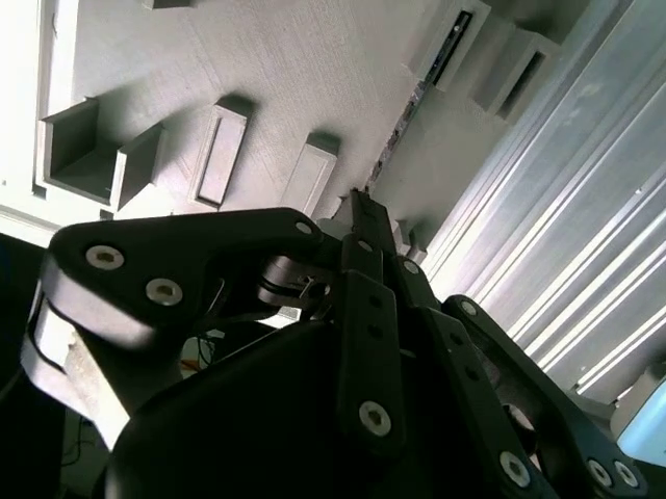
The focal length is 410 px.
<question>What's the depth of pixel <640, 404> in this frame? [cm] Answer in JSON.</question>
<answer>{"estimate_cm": 27.3}</answer>
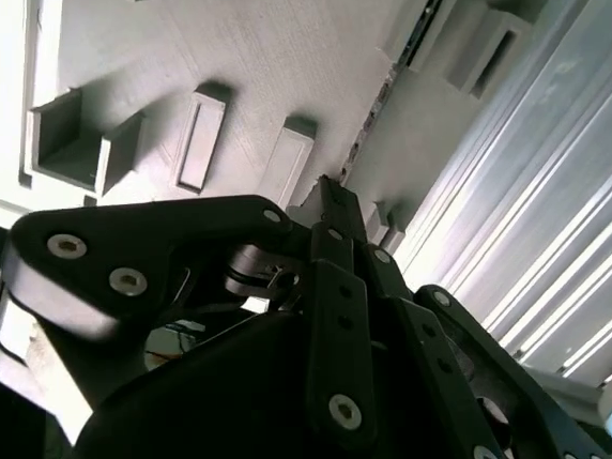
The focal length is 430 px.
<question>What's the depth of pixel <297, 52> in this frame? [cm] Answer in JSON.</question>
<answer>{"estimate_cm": 20.4}</answer>
